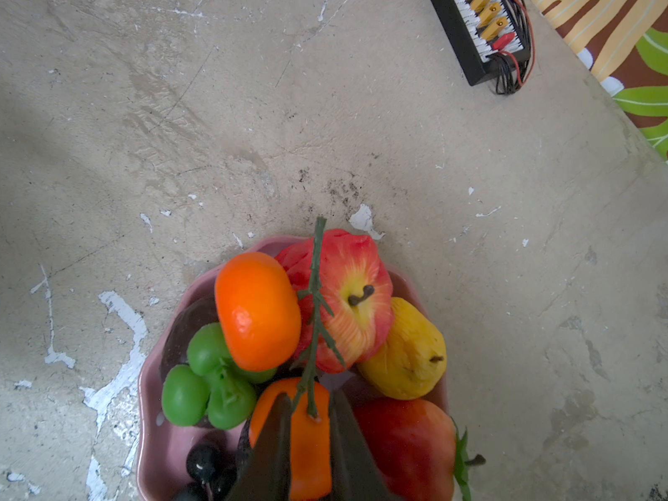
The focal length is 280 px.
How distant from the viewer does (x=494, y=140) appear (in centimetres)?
28.7

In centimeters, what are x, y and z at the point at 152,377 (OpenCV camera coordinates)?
(-10.1, 6.6, 14.6)

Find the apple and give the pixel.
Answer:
(358, 304)

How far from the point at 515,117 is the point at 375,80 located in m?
0.154

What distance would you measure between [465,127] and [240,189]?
0.216 m

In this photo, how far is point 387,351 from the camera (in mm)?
164

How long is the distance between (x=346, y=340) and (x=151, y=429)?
0.117m

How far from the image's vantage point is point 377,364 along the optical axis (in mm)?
165

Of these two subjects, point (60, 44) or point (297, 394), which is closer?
point (297, 394)

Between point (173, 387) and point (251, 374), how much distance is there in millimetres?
32

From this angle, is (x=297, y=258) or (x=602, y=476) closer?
(x=297, y=258)

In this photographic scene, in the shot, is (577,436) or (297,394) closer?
(297,394)

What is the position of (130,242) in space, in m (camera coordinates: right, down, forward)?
(-0.131, -0.005, 0.168)

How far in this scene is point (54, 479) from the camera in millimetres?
142

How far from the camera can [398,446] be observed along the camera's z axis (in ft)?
0.519

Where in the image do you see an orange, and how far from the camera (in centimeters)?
[309, 446], 10.4 centimeters

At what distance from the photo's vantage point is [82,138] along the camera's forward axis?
16.5 cm

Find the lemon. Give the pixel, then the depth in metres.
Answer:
(406,351), 0.158 metres

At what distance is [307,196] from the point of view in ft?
0.702

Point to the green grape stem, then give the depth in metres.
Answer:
[318, 302], 0.121 metres

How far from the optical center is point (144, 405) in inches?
5.55
